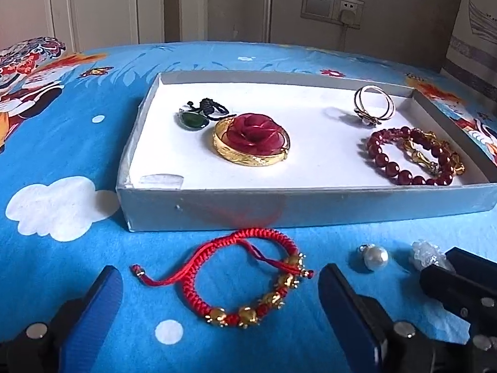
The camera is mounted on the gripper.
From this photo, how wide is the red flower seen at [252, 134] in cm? 4.3 centimetres
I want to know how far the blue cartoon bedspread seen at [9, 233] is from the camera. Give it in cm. 16.0 centimetres
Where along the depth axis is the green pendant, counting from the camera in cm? 24.4 centimetres
